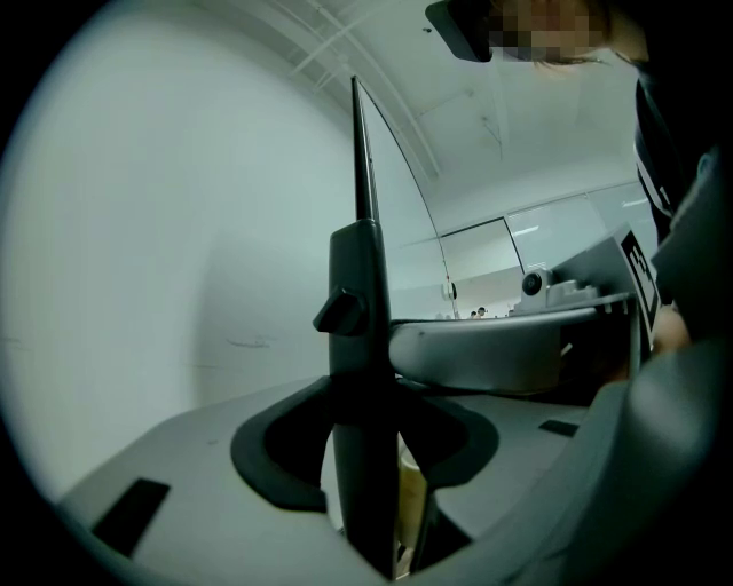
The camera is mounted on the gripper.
[INFO] camera depth of the spot at x=417, y=147: 159.3 cm
[INFO] the spot at x=316, y=184 ↔ the spot at x=417, y=147 distance: 168.8 cm
[INFO] camera-to-spot at x=288, y=303 distance: 48.3 cm
[INFO] range to the spot at x=515, y=236: 148.3 cm
